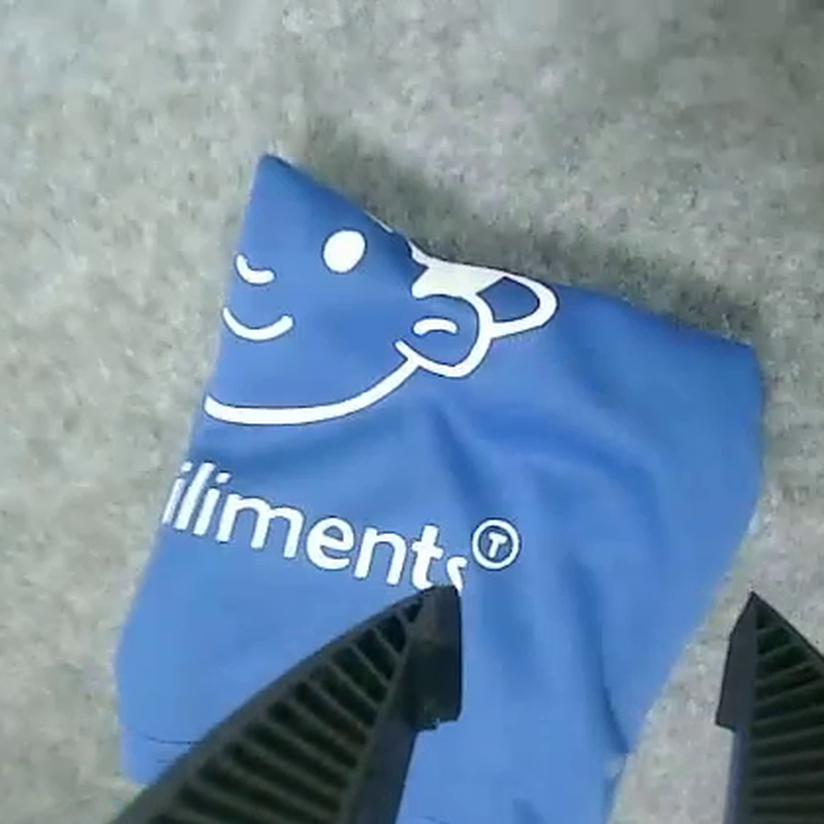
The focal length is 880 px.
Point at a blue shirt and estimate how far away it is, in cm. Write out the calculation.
Pixel: (420, 420)
Endpoints: (182, 468), (672, 664)
Apparent size = √((672 − 182)² + (664 − 468)²) = 528 px
Real size ≈ 14.0 cm
Distance = focal length × real size ÷ apparent size = 880 × 14.0 ÷ 528 = 23.3 cm
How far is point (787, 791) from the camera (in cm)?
9.1
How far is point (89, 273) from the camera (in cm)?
26.0
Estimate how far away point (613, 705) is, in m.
0.231
